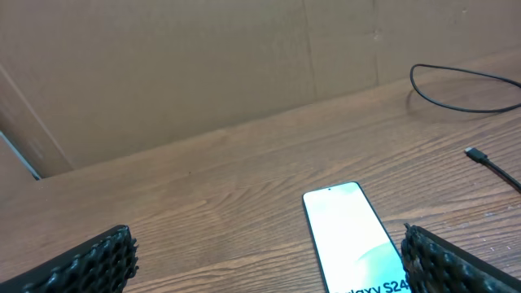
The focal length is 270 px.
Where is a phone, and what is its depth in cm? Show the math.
Location: (356, 252)
Endpoints: (317, 253), (388, 234)
Apparent size = √((388 − 317)² + (253 − 234)²) = 73 px
Actual size ≈ 7.4 cm
Depth = focal length × actual size ÷ apparent size = 270 × 7.4 ÷ 73 = 27.4 cm
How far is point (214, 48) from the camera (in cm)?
56.4
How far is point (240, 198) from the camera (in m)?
0.39
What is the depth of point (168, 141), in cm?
66.5
